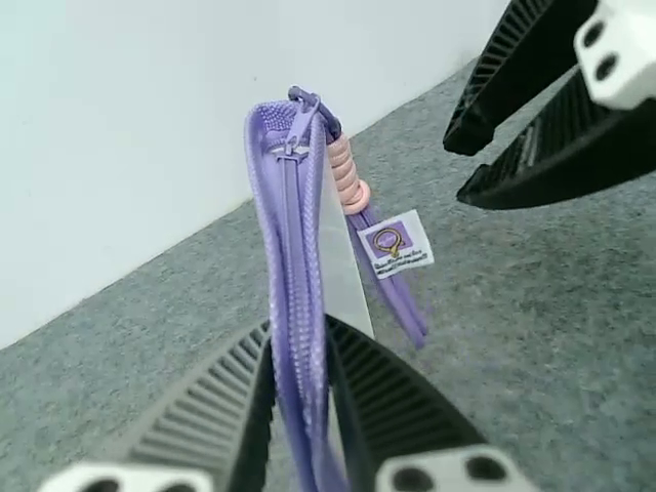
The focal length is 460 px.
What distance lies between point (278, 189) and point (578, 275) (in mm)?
301

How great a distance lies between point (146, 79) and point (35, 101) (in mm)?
102

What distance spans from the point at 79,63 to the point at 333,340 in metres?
0.437

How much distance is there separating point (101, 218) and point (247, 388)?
45.2cm

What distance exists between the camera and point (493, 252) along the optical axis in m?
0.399

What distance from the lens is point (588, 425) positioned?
268mm

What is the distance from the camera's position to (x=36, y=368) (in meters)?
0.433

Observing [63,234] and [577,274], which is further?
[63,234]

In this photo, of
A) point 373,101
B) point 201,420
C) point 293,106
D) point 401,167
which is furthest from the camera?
point 373,101

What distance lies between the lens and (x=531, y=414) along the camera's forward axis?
282mm

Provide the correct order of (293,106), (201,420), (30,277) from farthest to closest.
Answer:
(30,277) > (293,106) > (201,420)

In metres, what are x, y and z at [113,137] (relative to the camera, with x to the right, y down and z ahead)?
(-0.216, -0.110, 0.470)

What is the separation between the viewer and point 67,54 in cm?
42.3

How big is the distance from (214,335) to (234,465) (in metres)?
0.342

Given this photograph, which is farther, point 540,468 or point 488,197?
point 540,468

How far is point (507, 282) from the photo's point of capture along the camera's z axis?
369 millimetres

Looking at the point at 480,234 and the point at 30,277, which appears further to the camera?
the point at 30,277

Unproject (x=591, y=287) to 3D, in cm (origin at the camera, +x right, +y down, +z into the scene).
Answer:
(19.6, 3.0, 34.3)

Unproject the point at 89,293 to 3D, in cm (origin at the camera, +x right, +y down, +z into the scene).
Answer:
(-25.8, 5.2, 50.6)

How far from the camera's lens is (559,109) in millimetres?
121

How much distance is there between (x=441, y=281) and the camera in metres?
0.387

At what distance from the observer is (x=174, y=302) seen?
1.502 feet

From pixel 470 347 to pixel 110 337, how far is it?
0.329m
